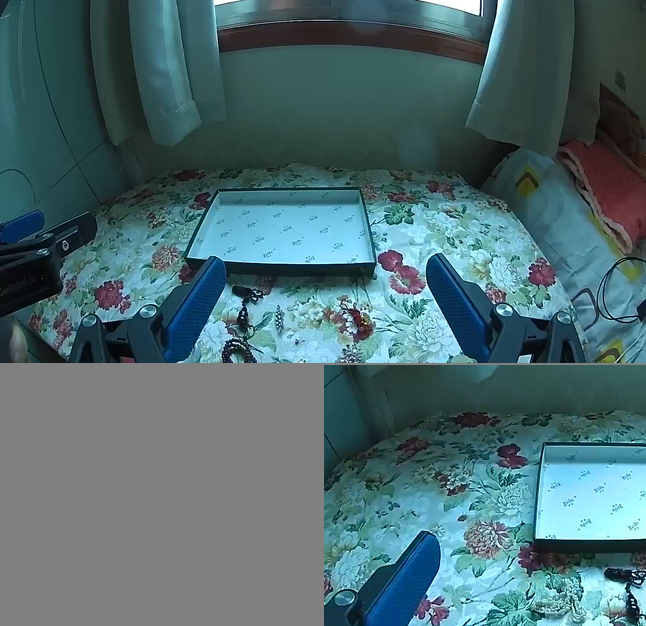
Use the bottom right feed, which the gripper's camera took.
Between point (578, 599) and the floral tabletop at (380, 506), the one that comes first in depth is point (578, 599).
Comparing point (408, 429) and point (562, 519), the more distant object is point (408, 429).
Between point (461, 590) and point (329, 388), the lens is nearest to point (461, 590).
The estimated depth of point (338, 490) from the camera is 57 cm.
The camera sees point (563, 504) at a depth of 46 cm.
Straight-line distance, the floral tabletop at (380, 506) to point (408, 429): 27 cm.
